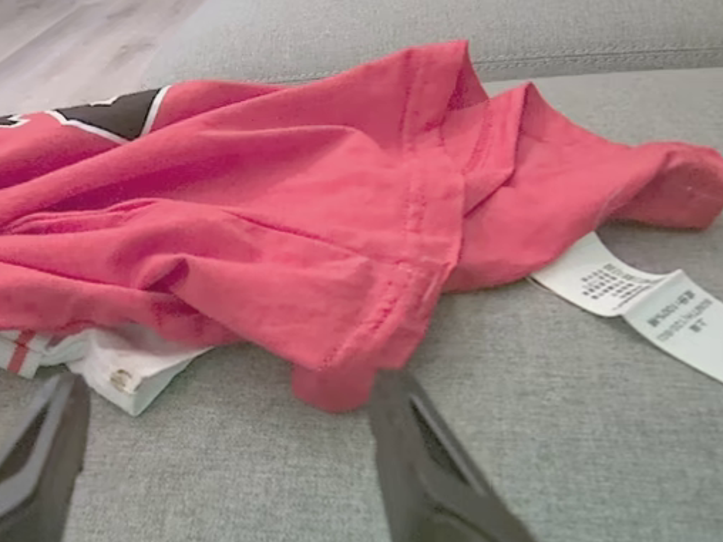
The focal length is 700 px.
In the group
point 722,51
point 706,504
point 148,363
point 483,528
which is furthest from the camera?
point 722,51

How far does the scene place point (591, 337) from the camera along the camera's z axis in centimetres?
20.7

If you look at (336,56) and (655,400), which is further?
(336,56)

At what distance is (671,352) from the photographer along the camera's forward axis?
0.661 ft

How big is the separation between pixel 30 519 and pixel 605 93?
0.351 meters

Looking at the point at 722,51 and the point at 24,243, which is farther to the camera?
the point at 722,51

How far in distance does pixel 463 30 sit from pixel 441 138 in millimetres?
319

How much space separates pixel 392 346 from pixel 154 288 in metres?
0.068

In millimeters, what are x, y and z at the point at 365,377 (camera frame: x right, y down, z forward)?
(1, 27, 179)

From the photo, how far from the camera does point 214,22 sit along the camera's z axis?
2.236 ft

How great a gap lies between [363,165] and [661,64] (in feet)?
1.294

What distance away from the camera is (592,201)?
23.4 centimetres

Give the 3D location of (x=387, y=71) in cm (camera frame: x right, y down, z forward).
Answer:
(0.9, -7.9, 29.4)

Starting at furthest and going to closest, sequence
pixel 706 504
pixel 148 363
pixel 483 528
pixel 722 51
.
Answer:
pixel 722 51 > pixel 148 363 > pixel 706 504 > pixel 483 528

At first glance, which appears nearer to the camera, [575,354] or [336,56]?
[575,354]

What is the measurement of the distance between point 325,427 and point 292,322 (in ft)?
0.096

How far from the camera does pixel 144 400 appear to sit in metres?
0.187

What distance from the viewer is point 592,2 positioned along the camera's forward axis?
0.598m

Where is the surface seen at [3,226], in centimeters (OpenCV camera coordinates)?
(-11.9, -1.6, 21.9)

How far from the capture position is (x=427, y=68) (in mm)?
297

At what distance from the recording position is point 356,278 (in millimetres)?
193

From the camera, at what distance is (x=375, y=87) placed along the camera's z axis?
0.291 m

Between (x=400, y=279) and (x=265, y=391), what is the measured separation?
0.048 m
